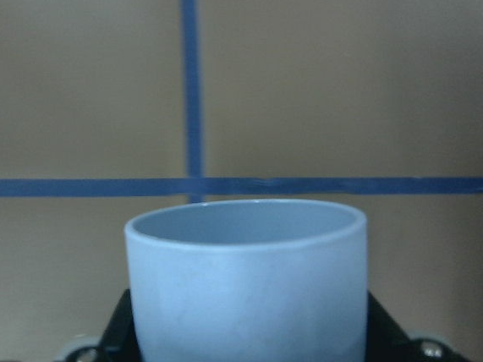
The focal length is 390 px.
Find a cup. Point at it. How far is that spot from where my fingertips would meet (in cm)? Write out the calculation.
Where the fingertips would meet: at (243, 301), depth ≈ 16.0 cm
Cup: at (239, 281), depth ≈ 10.5 cm
Ahead = object depth − fingertip depth = 10.5 − 16.0 = -5.5 cm
Right of the fingertips ≈ -0.5 cm
Down from the fingertips ≈ -2.5 cm
Total distance = √(ahead² + right² + down²) = √((-5.5)² + (-0.5)² + (-2.5)²) = 6.1 cm
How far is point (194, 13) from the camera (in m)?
0.232
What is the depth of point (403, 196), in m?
0.223
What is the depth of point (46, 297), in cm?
20.7
